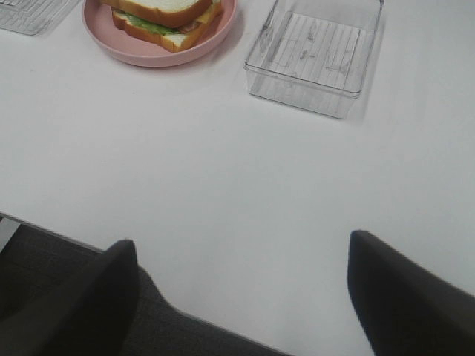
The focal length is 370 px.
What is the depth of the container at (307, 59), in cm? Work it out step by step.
Actual size ≈ 14.7 cm
Edge pixels: (259, 33), (367, 61)
Apparent size = √((367 - 259)² + (61 - 33)²) = 112 px
Distance from the camera = focal length · actual size / apparent size = 370 · 14.7 / 112 = 48.6 cm
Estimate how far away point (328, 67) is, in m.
0.483
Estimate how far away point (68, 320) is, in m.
0.073
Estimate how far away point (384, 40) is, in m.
0.512
